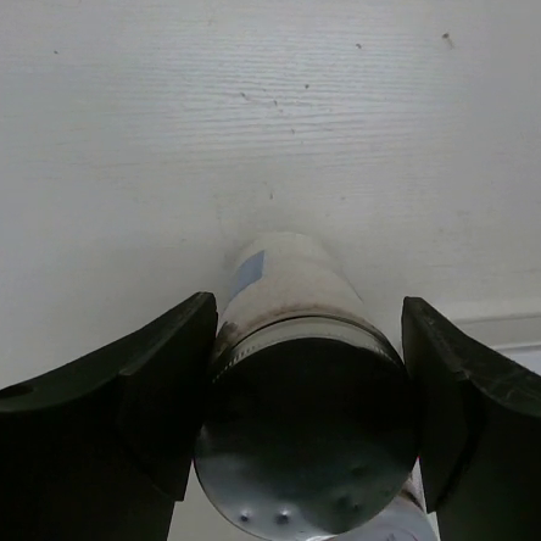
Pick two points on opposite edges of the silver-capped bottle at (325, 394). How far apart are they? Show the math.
Actual span: about 4.8 cm
Endpoints: (212, 373), (412, 411)
Apparent span = sqrt((412 - 212)^2 + (411 - 373)^2) = 204 px
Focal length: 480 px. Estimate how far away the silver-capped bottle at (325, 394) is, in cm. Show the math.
Distance from the camera = focal length * actual span / apparent span = 480 * 4.8 / 204 = 11.3 cm
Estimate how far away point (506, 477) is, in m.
0.063
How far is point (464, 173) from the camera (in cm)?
30.1
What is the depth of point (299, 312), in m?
0.122
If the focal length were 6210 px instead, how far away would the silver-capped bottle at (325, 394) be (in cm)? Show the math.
Distance from the camera = focal length * actual span / apparent span = 6210 * 4.8 / 204 = 146.1 cm
